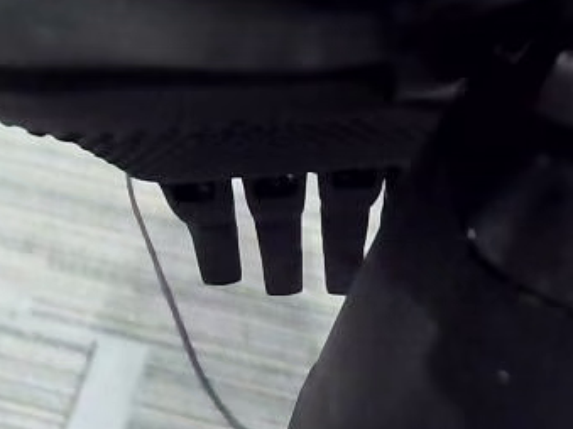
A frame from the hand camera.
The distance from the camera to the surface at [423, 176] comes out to 6 centimetres.
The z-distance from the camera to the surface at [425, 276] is 6 centimetres.
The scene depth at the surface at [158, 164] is 9 centimetres.
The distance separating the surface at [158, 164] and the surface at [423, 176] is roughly 5 centimetres.
